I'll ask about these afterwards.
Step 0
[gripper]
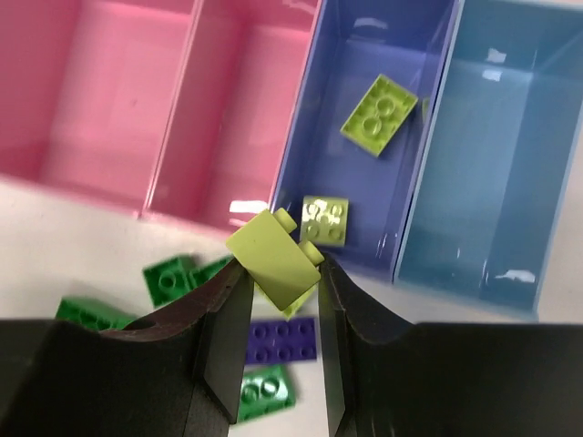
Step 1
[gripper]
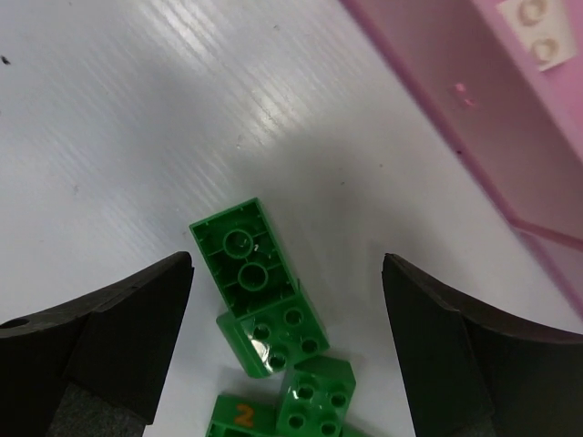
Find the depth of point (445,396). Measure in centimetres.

8.4 centimeters

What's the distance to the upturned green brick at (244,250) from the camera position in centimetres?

15.5 centimeters

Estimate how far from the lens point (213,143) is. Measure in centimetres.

16.6 centimeters

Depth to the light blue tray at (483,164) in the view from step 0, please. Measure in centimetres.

25.3 centimeters

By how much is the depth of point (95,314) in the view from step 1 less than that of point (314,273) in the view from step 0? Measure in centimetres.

4.8 centimeters

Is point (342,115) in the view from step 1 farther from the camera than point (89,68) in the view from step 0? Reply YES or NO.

NO

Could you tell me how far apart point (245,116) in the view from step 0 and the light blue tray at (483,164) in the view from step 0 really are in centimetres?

18.0 centimeters

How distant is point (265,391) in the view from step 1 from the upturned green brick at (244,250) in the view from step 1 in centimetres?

8.6 centimeters

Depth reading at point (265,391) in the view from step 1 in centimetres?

18.9 centimeters

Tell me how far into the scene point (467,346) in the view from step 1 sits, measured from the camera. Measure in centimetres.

7.3 centimeters

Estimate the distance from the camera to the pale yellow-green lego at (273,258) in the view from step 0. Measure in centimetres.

13.0 centimeters

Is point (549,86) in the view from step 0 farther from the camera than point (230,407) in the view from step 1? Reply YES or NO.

YES

